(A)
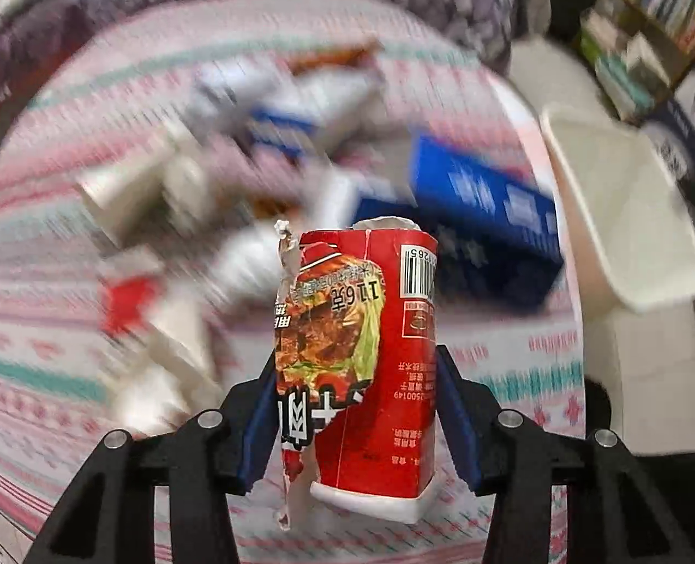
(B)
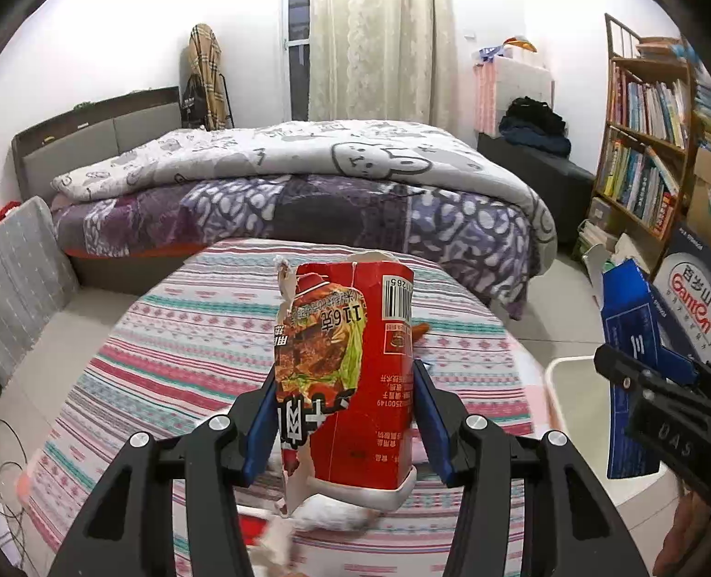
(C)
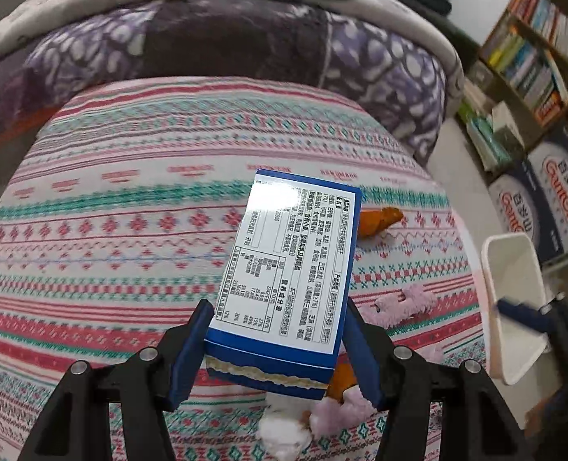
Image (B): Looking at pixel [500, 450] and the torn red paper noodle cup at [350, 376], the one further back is the torn red paper noodle cup at [350, 376].
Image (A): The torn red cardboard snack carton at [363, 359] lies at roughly 9.0 centimetres from the camera.
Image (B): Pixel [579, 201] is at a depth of 89.5 centimetres.
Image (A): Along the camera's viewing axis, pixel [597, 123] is 29.0 centimetres out.
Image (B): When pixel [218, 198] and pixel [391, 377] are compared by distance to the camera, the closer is pixel [391, 377].
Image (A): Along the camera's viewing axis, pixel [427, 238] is 10.0 centimetres out.
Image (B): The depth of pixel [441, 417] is 7.8 centimetres.
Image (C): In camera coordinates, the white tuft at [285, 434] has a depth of 11.6 centimetres.
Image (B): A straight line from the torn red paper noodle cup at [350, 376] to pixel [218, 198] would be 62.1 centimetres long.
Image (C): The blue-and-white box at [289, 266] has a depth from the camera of 11.0 centimetres.
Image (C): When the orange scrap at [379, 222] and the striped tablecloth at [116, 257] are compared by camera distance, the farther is the orange scrap.
